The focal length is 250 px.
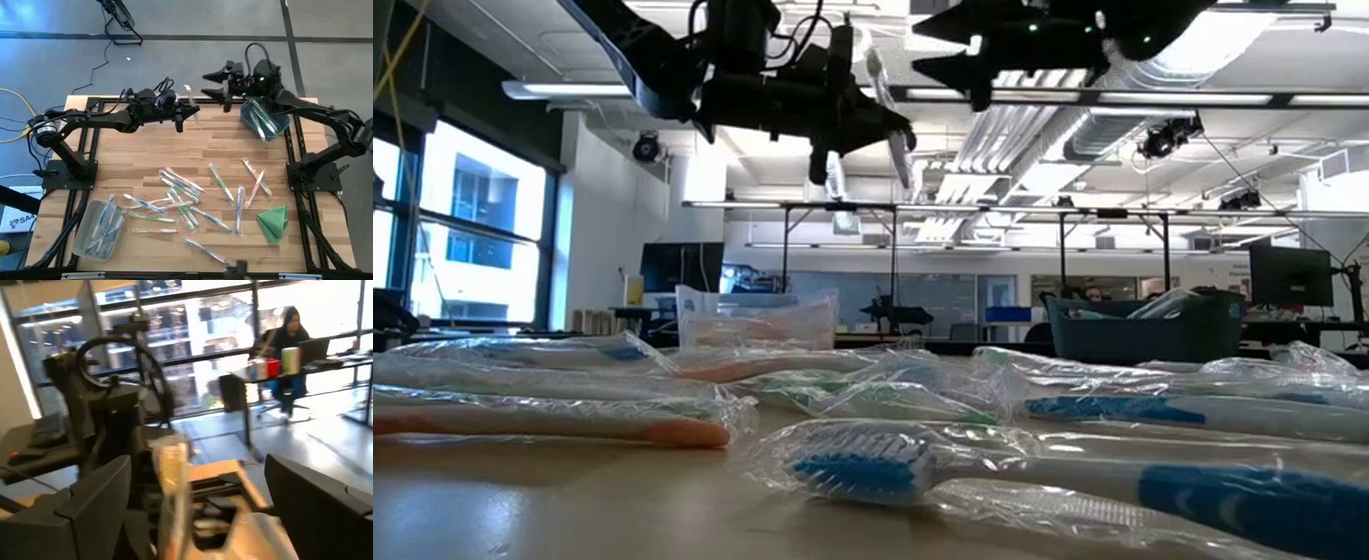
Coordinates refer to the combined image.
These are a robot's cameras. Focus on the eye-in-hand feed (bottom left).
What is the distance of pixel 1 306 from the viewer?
2943 millimetres

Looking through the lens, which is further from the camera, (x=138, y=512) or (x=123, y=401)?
(x=123, y=401)

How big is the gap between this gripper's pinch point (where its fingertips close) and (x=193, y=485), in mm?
629

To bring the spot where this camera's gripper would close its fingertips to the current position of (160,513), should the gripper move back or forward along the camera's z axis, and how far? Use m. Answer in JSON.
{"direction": "forward", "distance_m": 0.104}

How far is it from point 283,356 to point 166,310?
1.912 metres

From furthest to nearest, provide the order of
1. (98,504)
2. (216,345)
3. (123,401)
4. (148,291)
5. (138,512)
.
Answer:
(216,345) > (148,291) > (123,401) > (138,512) > (98,504)

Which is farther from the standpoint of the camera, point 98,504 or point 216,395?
point 216,395

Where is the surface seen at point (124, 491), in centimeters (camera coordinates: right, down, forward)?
(-2.3, 2.7, 9.4)

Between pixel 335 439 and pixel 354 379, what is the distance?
1.862m

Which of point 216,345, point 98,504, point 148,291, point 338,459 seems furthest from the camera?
point 216,345

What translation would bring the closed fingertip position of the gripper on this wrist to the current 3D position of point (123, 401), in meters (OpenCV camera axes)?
(-0.072, -0.037, 0.150)

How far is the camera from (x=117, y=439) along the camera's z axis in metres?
0.269

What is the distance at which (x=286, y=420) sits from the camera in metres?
3.379

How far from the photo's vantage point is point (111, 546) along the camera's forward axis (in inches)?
3.23

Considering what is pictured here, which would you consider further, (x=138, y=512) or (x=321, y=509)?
(x=138, y=512)

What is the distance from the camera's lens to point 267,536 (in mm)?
483

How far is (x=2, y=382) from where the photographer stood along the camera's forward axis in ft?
10.179

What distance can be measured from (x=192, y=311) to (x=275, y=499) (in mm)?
3749

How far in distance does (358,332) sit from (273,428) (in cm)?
221.1

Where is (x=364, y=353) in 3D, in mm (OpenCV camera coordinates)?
(1834, -687, 2631)

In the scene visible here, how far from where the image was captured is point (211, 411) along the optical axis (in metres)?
3.977

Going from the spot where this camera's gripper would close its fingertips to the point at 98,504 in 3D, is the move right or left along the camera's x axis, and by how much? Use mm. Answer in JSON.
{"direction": "left", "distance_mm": 32}

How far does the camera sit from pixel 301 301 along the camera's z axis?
361.8 centimetres

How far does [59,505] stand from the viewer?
62 millimetres

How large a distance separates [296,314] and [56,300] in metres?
2.925

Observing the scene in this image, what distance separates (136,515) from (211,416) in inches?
148.49

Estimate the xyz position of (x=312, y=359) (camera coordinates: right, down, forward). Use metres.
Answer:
(1.226, -0.586, 2.469)
